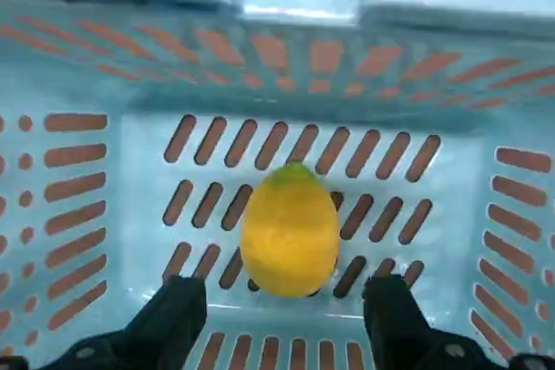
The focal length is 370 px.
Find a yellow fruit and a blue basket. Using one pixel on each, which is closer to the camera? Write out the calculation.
Yellow fruit: at (289, 238), depth ≈ 22.1 cm
Blue basket: at (116, 96), depth ≈ 24.6 cm
Depths: 22.1 < 24.6
Closer to the camera: yellow fruit
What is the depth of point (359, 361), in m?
0.25
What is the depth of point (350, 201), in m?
0.27
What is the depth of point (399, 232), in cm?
27.5
